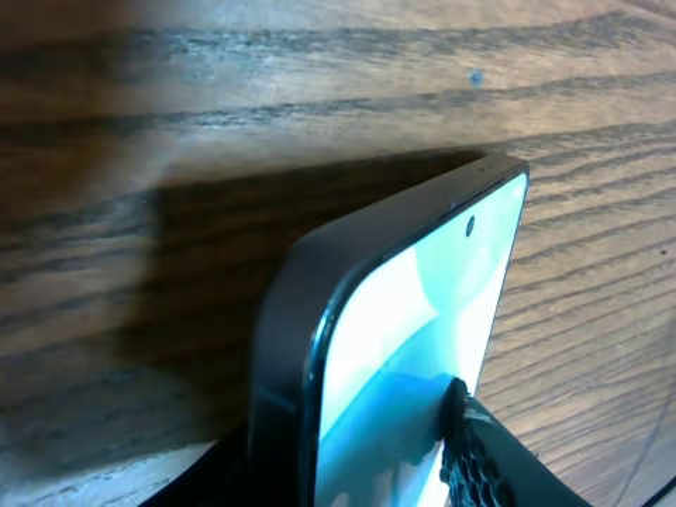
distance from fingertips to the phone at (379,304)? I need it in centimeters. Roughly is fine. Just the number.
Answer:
4
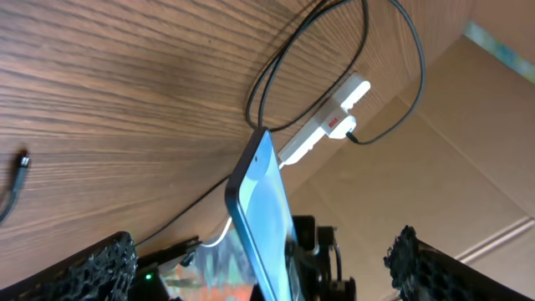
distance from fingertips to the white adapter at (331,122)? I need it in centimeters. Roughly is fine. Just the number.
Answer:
38
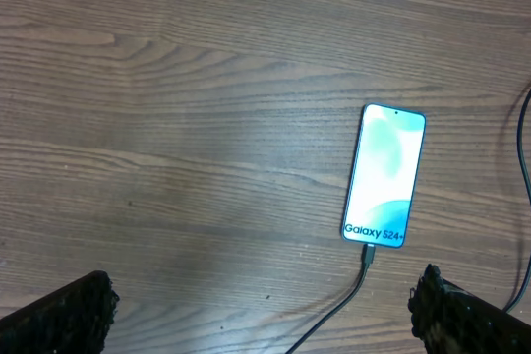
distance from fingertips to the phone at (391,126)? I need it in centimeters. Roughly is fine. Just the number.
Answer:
32
